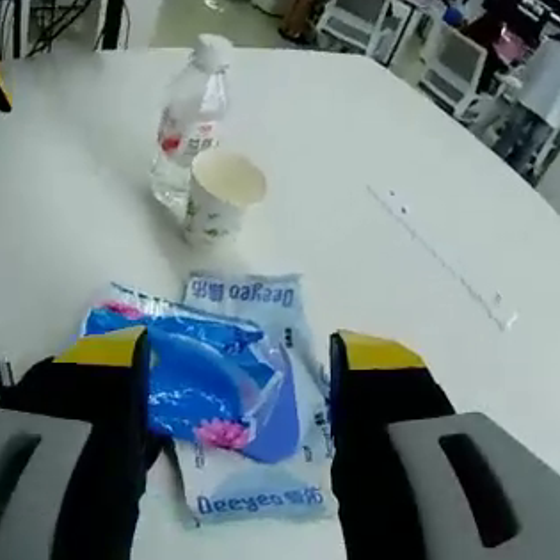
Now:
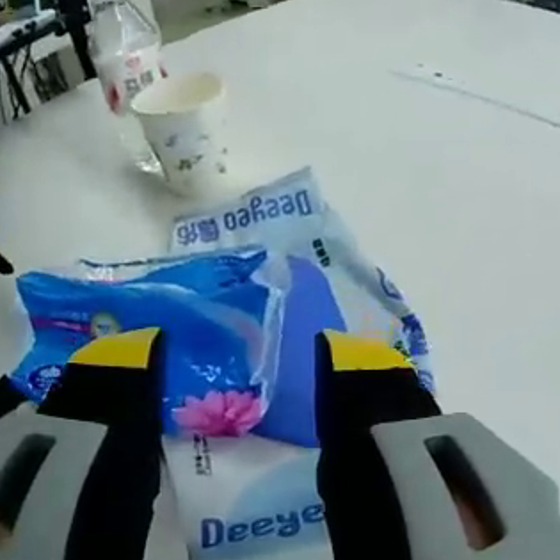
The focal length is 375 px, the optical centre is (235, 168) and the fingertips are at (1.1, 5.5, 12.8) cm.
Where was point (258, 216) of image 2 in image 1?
[256, 296]
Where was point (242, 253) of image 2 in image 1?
[244, 326]
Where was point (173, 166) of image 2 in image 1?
[202, 228]
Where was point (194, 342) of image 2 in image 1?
[211, 384]
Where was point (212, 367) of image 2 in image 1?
[220, 402]
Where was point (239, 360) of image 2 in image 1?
[235, 400]
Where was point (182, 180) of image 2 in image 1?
[202, 239]
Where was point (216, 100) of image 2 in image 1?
[260, 203]
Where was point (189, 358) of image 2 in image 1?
[204, 392]
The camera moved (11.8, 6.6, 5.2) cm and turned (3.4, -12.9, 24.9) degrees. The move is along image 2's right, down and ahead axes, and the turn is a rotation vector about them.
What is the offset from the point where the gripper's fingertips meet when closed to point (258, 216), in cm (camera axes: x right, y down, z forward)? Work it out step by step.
Match in image 1: (256, 296)
Lens distortion: small
Without the rotation = (256, 296) rotated by (-3.4, 12.9, -24.9) degrees = (404, 287)
Disparity in x = 404 - 258 = 146 px
Pixels from centre = 404 - 235 = 169 px
Depth = (focal length × move right - pixels from centre × move ahead) / disparity = (375 × 11.8 - 169 × 5.2) / 146 = (4425 - 878.8) / 146 = 3546.2 / 146 = 24.3 cm
Right of the camera = (x - centre x) × depth / focal length = (258 - 235) × 24.3 / 375 = 1.5 cm
Down from the camera = (y - centre y) × depth / focal length = (216 - 168) × 24.3 / 375 = 3.1 cm
From the fingertips = (right, down, depth) - fingertips = (1.5, 3.1, 24.3) - (1.1, 5.5, 12.8) = (0.4, -2.4, 11.5) cm
Between the fingers? no
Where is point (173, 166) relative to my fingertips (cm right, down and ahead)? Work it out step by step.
Match in image 1: (202, 228)
Lens distortion: small
Without the rotation = (202, 228) rotated by (-3.4, 12.9, -24.9) degrees = (318, 242)
Disparity in x = 318 - 173 = 145 px
Pixels from centre = 318 - 235 = 83 px
Depth = (focal length × move right - pixels from centre × move ahead) / disparity = (375 × 11.8 - 83 × 5.2) / 145 = (4425 - 431.6) / 145 = 3993.4 / 145 = 27.5 cm
Right of the camera = (x - centre x) × depth / focal length = (173 - 235) × 27.5 / 375 = -4.5 cm
Down from the camera = (y - centre y) × depth / focal length = (166 - 168) × 27.5 / 375 = -0.1 cm
From the fingertips = (right, down, depth) - fingertips = (-4.5, -0.1, 27.5) - (1.1, 5.5, 12.8) = (-5.6, -5.6, 14.7) cm
Between the fingers? no
